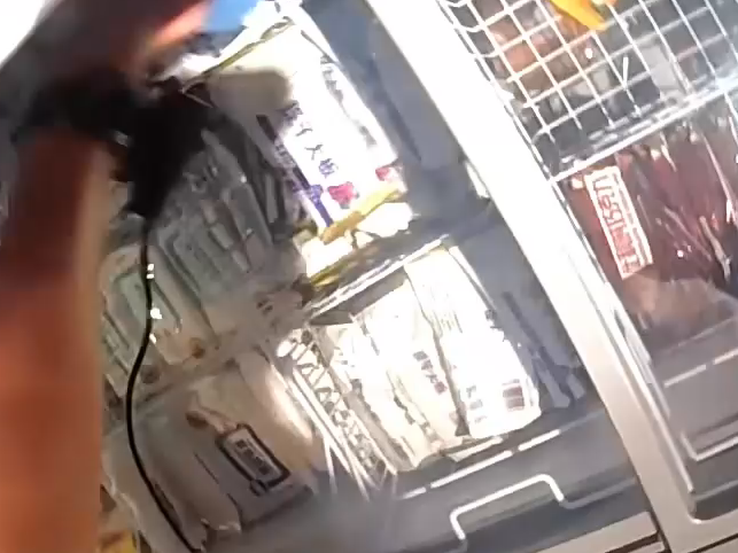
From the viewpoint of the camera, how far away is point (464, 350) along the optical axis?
606 millimetres

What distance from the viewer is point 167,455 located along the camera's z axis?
0.780m

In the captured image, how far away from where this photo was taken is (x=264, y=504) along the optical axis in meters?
0.783

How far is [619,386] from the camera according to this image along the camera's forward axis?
15.92 inches

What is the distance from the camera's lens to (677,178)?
0.622 metres

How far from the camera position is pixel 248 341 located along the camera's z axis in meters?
0.712

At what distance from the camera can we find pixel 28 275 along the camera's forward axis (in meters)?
0.271

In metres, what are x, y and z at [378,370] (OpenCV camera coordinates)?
(0.008, 0.086, 0.648)

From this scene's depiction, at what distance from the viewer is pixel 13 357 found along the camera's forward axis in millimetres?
260

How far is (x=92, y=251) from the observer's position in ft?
0.994
